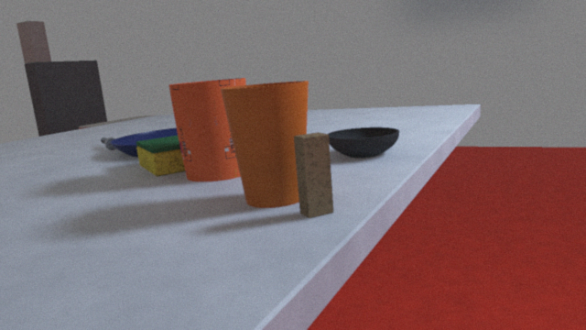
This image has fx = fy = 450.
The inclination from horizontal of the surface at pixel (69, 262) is 0°.
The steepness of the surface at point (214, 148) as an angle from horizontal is 86°.
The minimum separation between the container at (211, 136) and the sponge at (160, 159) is 0.008 m.
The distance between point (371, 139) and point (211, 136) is 0.184 m.
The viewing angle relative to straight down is 78°.
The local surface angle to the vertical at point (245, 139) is 7°.
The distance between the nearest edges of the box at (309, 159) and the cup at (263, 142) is 0.019 m.
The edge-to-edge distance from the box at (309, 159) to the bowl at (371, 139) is 0.172 m.
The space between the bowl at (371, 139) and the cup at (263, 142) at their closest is 0.123 m.
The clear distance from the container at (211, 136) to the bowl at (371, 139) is 0.099 m.
